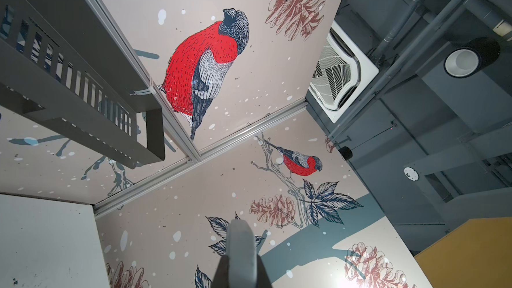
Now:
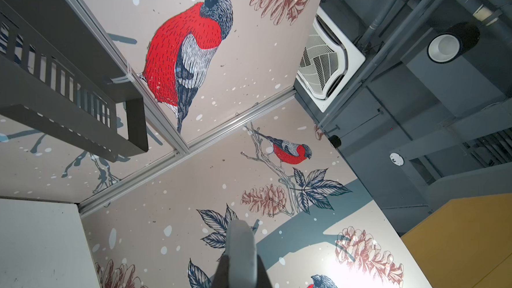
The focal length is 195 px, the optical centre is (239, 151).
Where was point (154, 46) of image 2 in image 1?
[174, 61]
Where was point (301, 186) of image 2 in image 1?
[310, 198]
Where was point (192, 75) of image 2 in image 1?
[207, 86]
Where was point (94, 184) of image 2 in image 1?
[109, 187]
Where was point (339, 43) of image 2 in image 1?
[352, 55]
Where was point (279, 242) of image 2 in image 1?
[287, 254]
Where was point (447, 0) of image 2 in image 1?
[465, 14]
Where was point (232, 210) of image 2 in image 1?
[241, 218]
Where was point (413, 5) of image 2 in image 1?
[429, 19]
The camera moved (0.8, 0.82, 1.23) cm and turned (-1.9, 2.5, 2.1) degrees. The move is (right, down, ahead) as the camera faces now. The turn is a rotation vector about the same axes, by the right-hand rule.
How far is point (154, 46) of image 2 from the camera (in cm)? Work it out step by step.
Same point in image 1: (174, 61)
Lens distortion: small, but non-square pixels can throw off triangulation
Depth ≈ 39.2 cm
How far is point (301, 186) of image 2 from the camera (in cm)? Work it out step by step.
Same point in image 1: (310, 198)
Lens distortion: small
Without the rotation = (310, 198) rotated by (1.9, -2.5, -2.1) degrees = (302, 188)
Disparity in y = 188 − 186 = 2 px, too small to triangulate
Depth ≈ 73.4 cm
